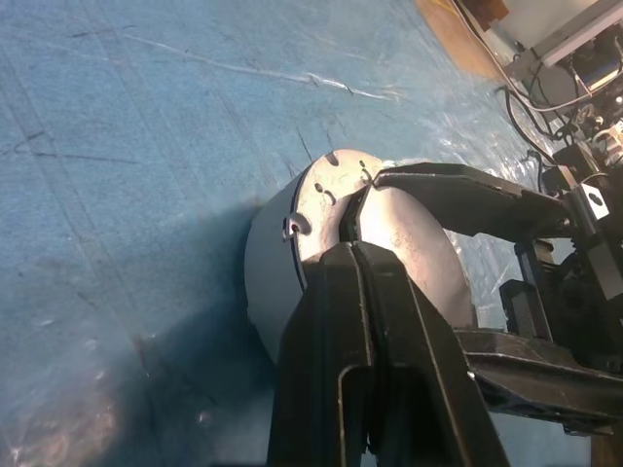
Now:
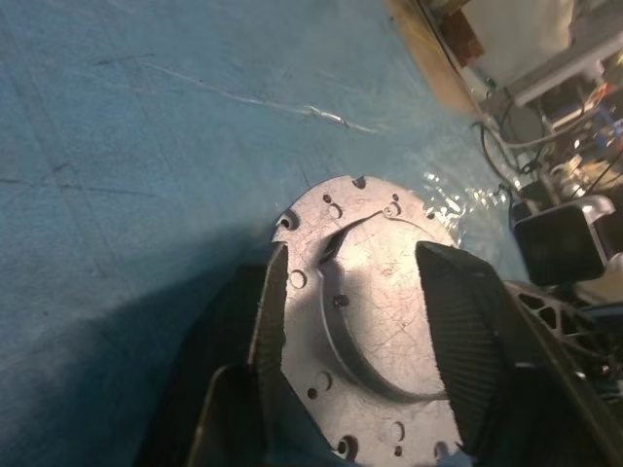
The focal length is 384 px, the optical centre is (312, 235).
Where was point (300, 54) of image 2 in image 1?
[297, 22]
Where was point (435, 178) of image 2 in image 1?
[452, 144]
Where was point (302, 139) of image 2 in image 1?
[300, 106]
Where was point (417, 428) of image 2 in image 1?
hidden
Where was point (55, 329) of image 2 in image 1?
[30, 290]
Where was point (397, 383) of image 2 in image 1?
hidden
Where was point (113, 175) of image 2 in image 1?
[91, 143]
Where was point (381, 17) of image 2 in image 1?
out of view
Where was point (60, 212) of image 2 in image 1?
[35, 179]
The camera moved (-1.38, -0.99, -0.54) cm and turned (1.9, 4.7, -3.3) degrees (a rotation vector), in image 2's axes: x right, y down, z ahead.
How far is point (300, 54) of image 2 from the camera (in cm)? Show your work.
Same point in image 1: (297, 22)
Lens distortion: small
Without the rotation = (297, 22) rotated by (-1.9, -4.7, 3.3) degrees = (278, 36)
Disparity in x = 278 - 300 = -22 px
Pixels from centre = 278 - 312 = -34 px
Depth = (focal length × move right - pixels from centre × move ahead) / disparity = (384 × (-1.38) - (-34) × (-0.54)) / (-22) = (-529.92 - 18.36) / (-22) = -548.28 / (-22) = 24.9 cm
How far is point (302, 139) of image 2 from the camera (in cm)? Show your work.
Same point in image 1: (300, 106)
Lens distortion: small
Without the rotation = (300, 106) rotated by (-1.9, -4.7, 3.3) degrees = (276, 118)
Disparity in x = 276 - 302 = -26 px
Pixels from centre = 276 - 312 = -36 px
Depth = (focal length × move right - pixels from centre × move ahead) / disparity = (384 × (-1.38) - (-36) × (-0.54)) / (-26) = (-529.92 - 19.44) / (-26) = -549.36 / (-26) = 21.1 cm
